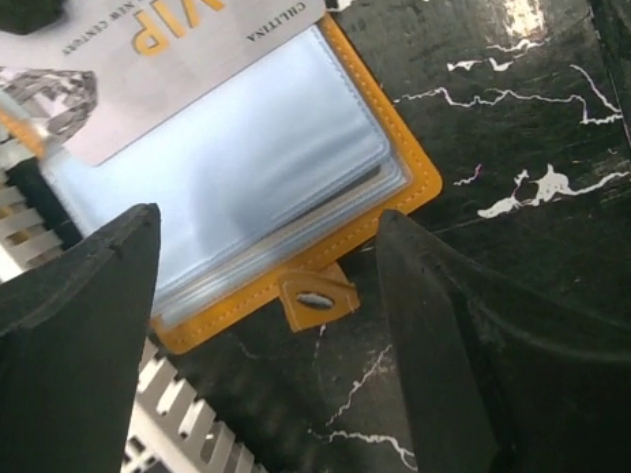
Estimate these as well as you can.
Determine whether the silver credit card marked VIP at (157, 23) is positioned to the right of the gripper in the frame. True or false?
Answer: false
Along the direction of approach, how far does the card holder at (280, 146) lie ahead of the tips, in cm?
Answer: 3 cm
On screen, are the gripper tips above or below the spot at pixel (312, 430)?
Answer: above
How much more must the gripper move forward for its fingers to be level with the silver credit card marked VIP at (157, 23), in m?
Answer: 0.04 m
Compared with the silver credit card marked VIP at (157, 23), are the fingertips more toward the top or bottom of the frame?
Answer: bottom
